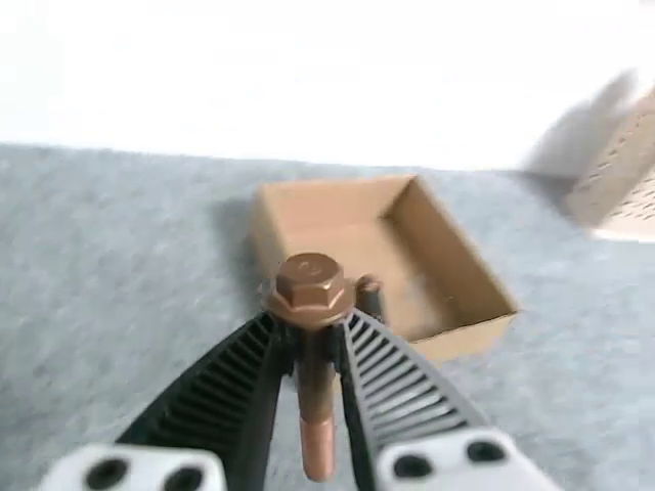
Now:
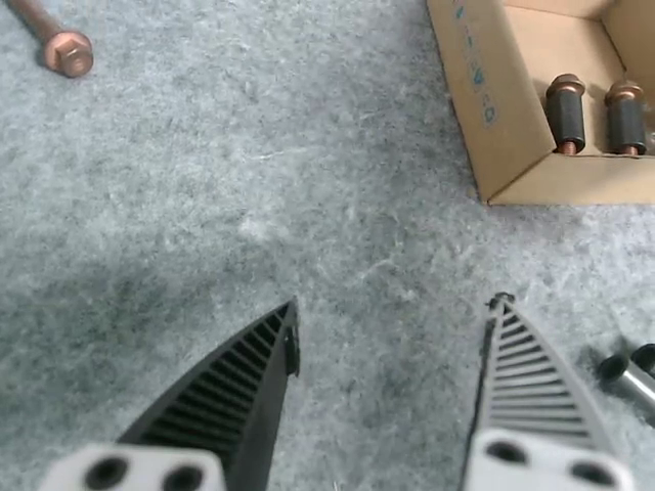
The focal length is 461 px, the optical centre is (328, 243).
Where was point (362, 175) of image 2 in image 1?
hidden
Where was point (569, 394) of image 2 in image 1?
on the gripper
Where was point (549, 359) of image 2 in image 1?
on the gripper
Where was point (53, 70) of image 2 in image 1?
out of view
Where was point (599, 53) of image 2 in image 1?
[395, 248]
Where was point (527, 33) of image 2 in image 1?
[336, 247]
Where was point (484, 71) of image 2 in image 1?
hidden
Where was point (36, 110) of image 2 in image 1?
out of view
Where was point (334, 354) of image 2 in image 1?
out of view
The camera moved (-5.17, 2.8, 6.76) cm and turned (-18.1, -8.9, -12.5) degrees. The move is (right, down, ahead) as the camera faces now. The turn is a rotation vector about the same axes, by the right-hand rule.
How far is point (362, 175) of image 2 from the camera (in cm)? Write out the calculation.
In image 1: hidden, so can't triangulate
Estimated depth ≈ 22.8 cm
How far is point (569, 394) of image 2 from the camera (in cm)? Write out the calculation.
In image 1: it moves with the camera, so can't triangulate
Estimated depth ≈ 9.2 cm
